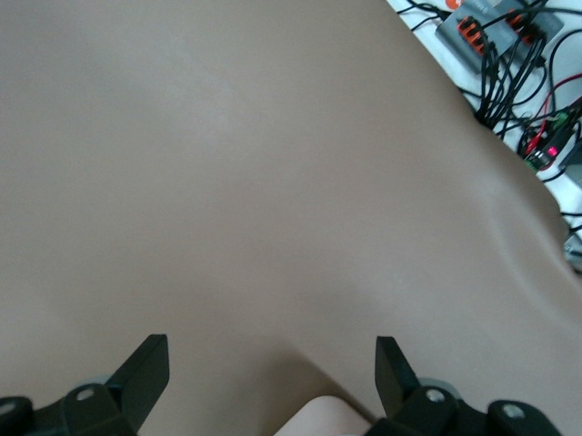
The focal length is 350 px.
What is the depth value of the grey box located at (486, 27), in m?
approximately 0.510 m
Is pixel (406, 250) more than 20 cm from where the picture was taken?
yes
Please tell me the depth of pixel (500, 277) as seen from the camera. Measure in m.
approximately 0.570 m
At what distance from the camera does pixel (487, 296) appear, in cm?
approximately 57.2 cm
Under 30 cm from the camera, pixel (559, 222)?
no
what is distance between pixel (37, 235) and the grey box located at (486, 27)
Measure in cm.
approximately 72.5 cm
